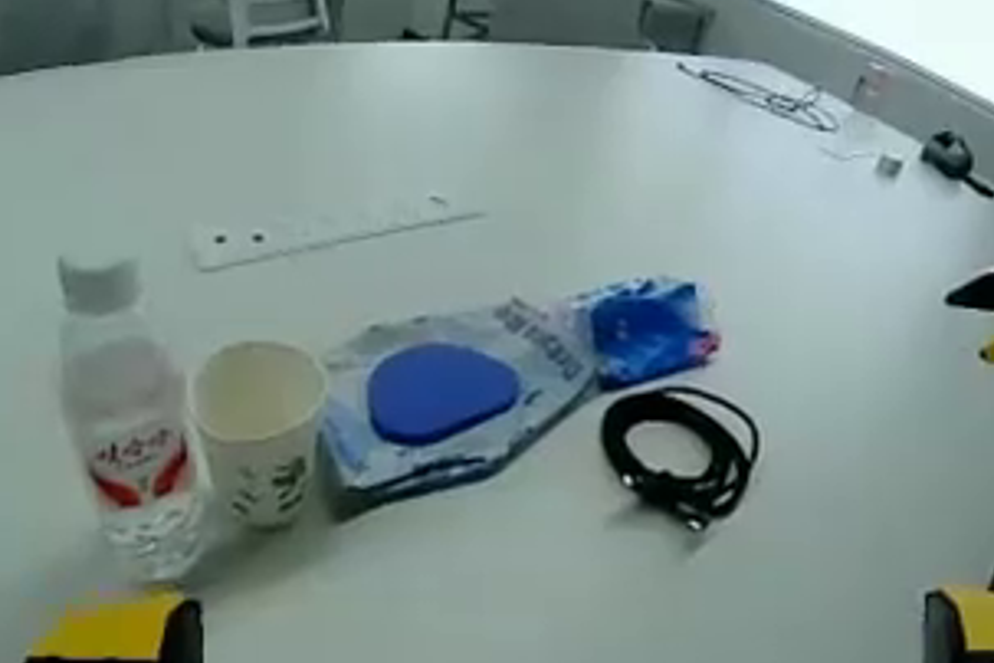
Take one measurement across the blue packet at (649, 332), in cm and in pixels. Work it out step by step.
True size: about 8.1 cm
Edges: (635, 284), (663, 376)
Size in the image = sqrt((663 - 635)^2 + (376 - 284)^2) = 96 px
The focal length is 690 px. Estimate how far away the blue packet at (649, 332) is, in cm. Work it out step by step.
Distance from the camera = focal length * true size / size in the image = 690 * 8.1 / 96 = 58.2 cm
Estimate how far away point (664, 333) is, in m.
0.567
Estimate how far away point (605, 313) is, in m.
0.530
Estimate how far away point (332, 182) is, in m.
0.668
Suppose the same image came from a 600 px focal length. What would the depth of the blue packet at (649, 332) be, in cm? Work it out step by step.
Distance from the camera = focal length * true size / size in the image = 600 * 8.1 / 96 = 50.6 cm
